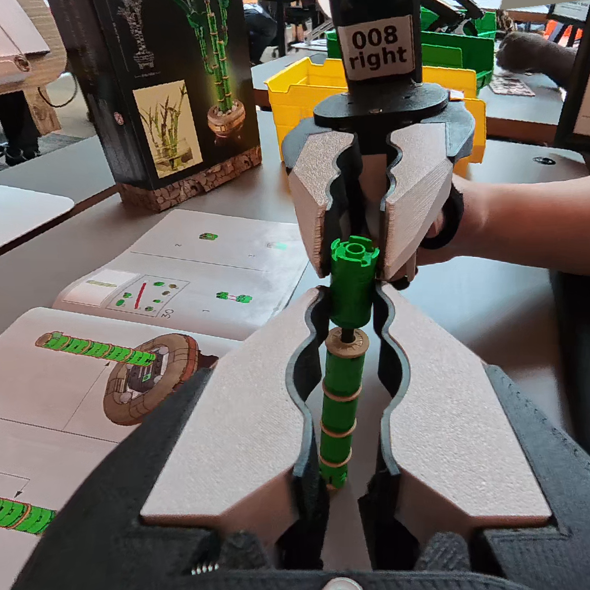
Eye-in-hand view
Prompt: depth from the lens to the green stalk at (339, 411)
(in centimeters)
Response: Approximately 16.4 centimeters.

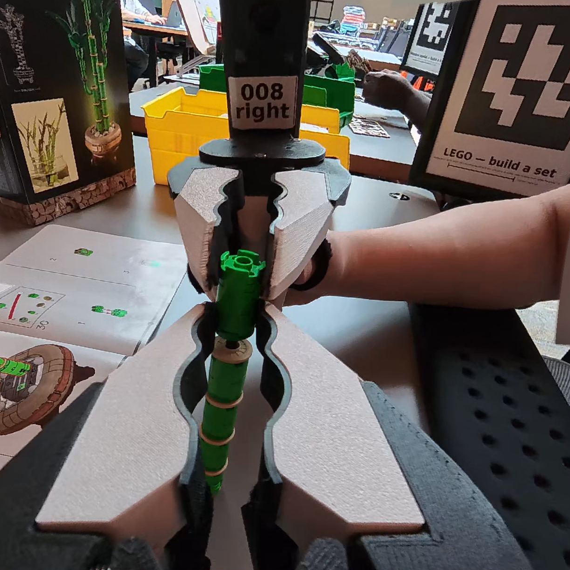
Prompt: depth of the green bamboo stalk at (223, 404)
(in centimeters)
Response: Approximately 15.1 centimeters.

